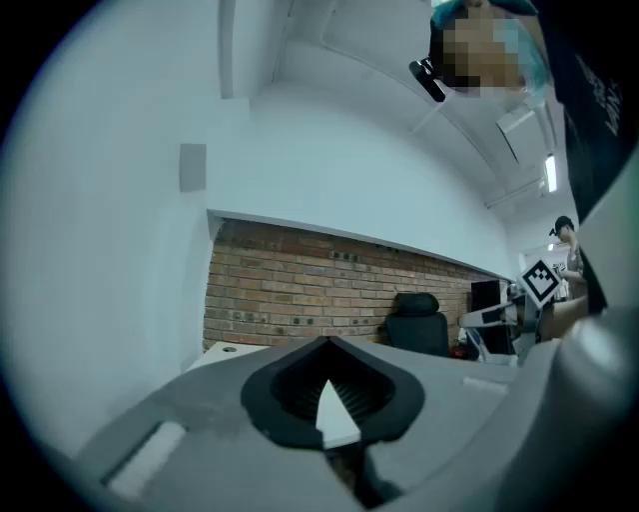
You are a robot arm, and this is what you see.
Work out how far the surface at column 416, row 339 is from the camera's viewpoint.

~80.5cm

Work out how far the surface at column 362, row 213 is from the camera's viewpoint.

~86.4cm

Work out how far the surface at column 418, row 223 is from the camera's viewpoint.

~102.3cm

